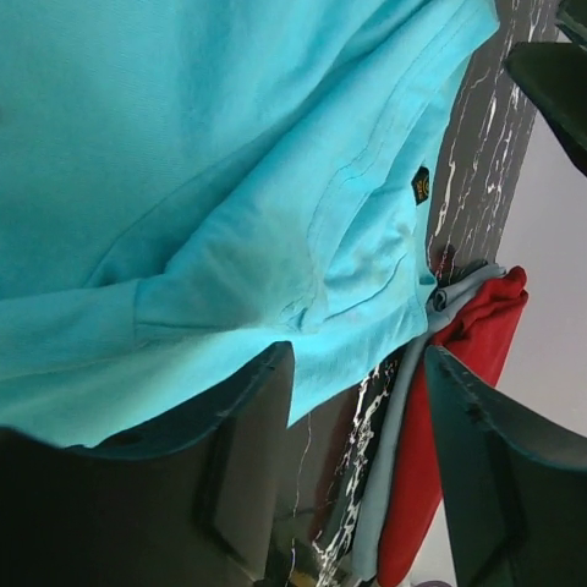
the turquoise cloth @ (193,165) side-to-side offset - 0.045 meters to the left
